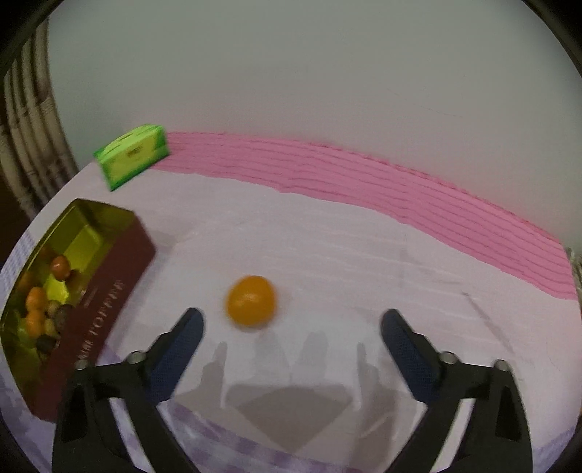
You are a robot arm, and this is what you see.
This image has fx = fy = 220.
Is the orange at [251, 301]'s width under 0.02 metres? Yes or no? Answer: No
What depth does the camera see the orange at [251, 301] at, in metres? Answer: 0.146 metres
